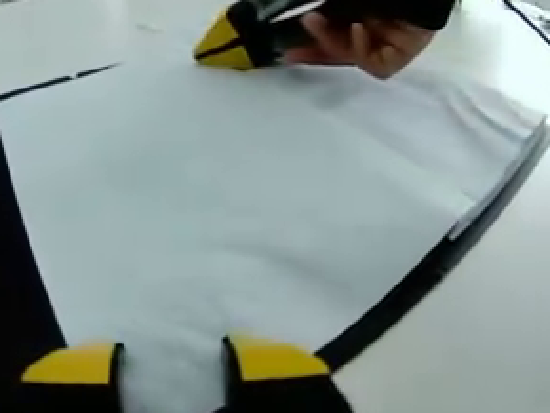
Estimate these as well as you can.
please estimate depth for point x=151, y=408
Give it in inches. It's 4.2 in away.
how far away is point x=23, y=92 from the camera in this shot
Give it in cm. It's about 28.1 cm away.
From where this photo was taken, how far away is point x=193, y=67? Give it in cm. Approximately 30.9 cm.
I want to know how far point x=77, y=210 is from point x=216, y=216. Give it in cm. Looks like 6.6 cm.
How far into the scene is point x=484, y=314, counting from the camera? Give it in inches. That's 5.9 in.
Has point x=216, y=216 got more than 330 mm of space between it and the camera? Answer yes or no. No.
